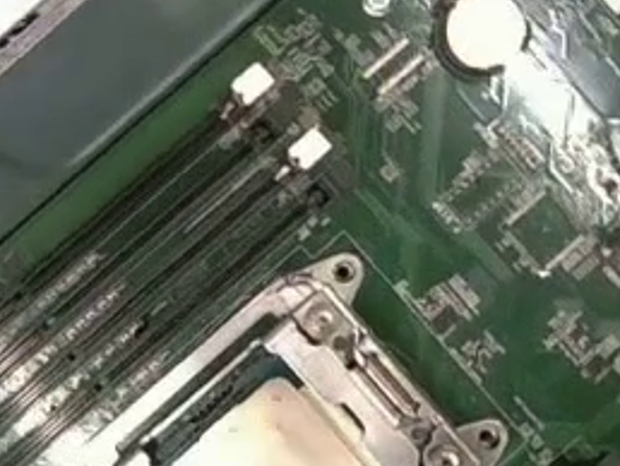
Need to know if point (85,102) is further from the camera than point (611,61). Yes or no? Answer: No.
